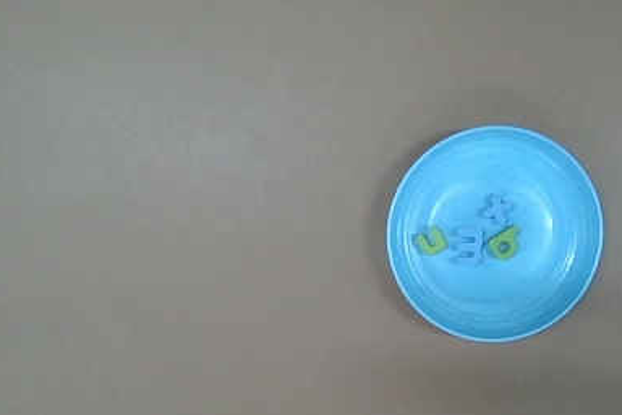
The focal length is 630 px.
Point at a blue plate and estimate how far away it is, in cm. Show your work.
Position in the image: (496, 214)
Opposite edges: (387, 234), (603, 234)
Span in pixels = 603 − 387 = 216 px
Actual span ≈ 19.9 cm
Depth = focal length × actual span / span in pixels = 630 × 19.9 / 216 = 58.0 cm
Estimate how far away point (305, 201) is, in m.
0.607
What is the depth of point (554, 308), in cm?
59.3
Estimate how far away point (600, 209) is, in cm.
57.4
